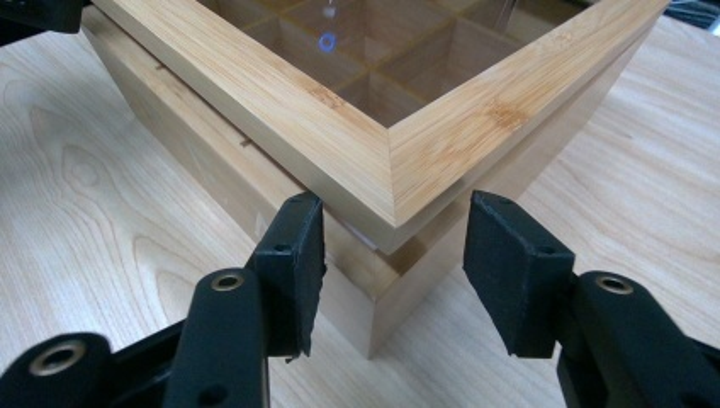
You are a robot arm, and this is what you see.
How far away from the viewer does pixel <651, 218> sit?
around 8.5 in
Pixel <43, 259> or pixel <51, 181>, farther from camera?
pixel <51, 181>
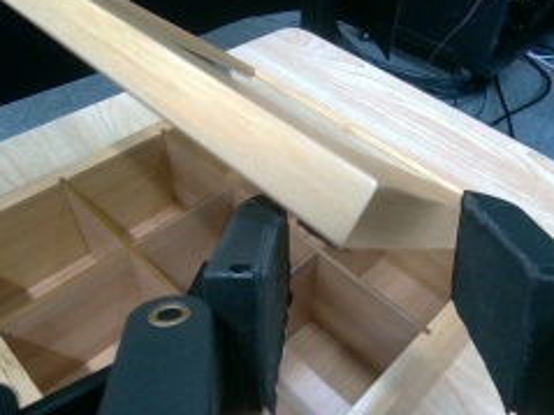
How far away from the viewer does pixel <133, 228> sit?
around 14.3 in
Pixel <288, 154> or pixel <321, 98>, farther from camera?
pixel <321, 98>
